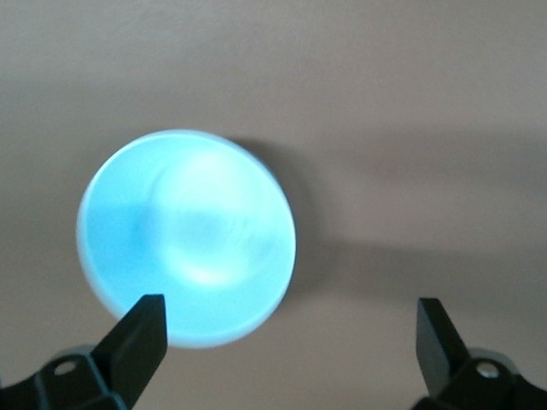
**Question:** sideways offset the blue bowl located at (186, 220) vs gripper
A: right 75 millimetres
B: left 75 millimetres
**Answer:** B

**Question:** Let me know the depth of the blue bowl.
A: 170 millimetres
B: 272 millimetres
C: 107 millimetres
**Answer:** B

